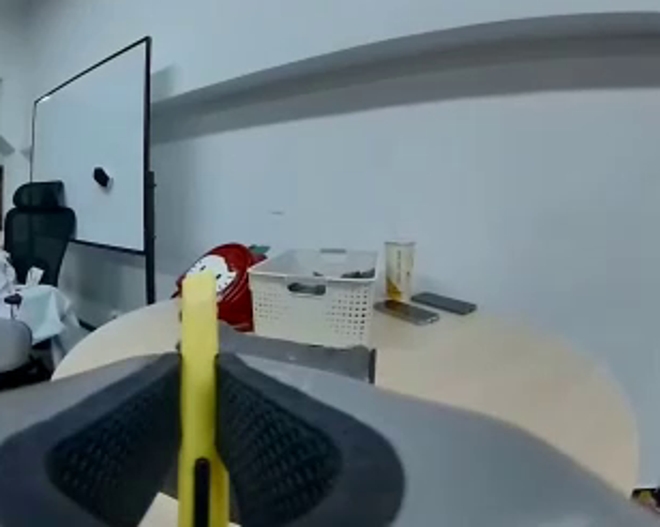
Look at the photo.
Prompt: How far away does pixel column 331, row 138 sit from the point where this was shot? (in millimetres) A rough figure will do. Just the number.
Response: 1061

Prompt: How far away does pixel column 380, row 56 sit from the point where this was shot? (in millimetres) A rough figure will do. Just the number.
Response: 918

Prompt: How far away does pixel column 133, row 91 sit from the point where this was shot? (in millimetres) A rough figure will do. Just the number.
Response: 972

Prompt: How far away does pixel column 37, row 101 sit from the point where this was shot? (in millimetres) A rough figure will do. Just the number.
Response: 1234

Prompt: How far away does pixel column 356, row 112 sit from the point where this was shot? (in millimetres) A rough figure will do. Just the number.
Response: 1019

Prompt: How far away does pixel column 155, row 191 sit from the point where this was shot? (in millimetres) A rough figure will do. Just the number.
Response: 1349

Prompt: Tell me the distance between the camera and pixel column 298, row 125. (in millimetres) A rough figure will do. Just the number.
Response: 1086

